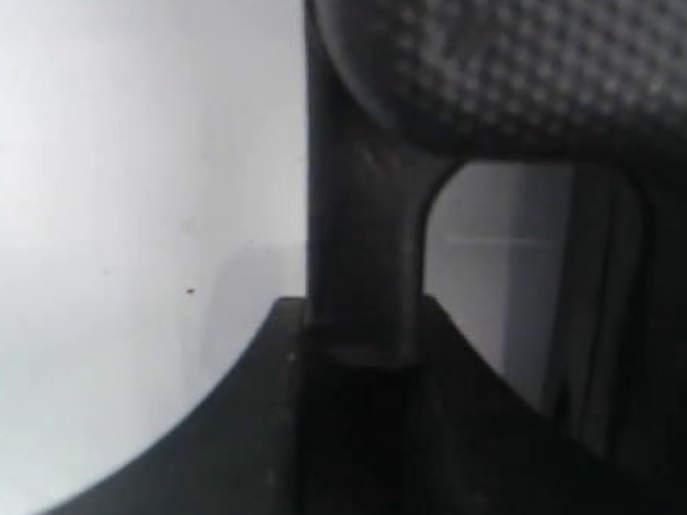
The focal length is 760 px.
which of the spot at pixel <127, 390> and the spot at pixel <549, 503> does the camera see from farther away
a: the spot at pixel <549, 503>
b: the spot at pixel <127, 390>
Answer:
b
which of the spot at pixel <571, 504> and the spot at pixel <137, 368> does the camera see from farther away
a: the spot at pixel <571, 504>
b: the spot at pixel <137, 368>
Answer:
b
which of the spot at pixel <611, 501> and the spot at pixel <258, 272> does the camera see from farther away
a: the spot at pixel <258, 272>
b: the spot at pixel <611, 501>
Answer:
a
Roughly how far is the spot at pixel <137, 368> from the spot at pixel <549, 503> in the actual scene?
a: 0.191 m
b: 0.536 m
c: 0.320 m
d: 0.114 m
Answer:
d
Can you tell how far the spot at pixel <129, 382> is from the camera?
a: 0.074 m
b: 0.164 m
c: 0.110 m
Answer:
b
Taking depth into account, what's the distance between the spot at pixel <129, 382> and the spot at pixel <258, 272>?
a: 0.125 m
b: 0.069 m
c: 0.038 m
Answer:
c
